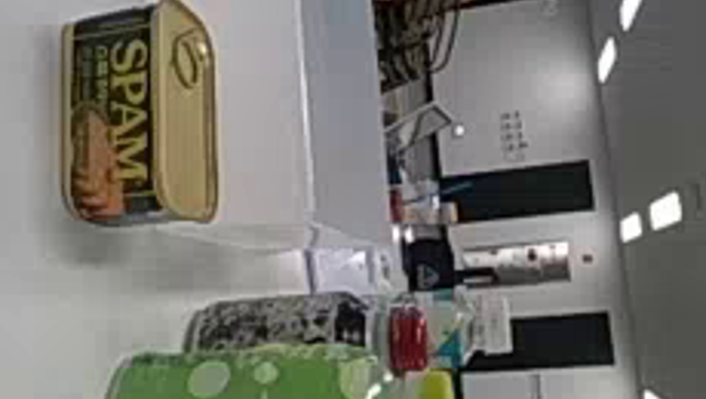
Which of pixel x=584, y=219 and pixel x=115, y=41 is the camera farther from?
Pixel x=584, y=219.
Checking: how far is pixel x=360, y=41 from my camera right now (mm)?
629 millimetres.
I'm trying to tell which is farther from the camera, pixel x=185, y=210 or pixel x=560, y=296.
Pixel x=560, y=296.
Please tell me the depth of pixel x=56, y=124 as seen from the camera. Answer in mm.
312 millimetres.
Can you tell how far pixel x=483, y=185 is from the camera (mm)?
9462 millimetres.
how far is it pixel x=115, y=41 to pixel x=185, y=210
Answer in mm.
86 millimetres.
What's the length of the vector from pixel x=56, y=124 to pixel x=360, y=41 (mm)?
368 millimetres.
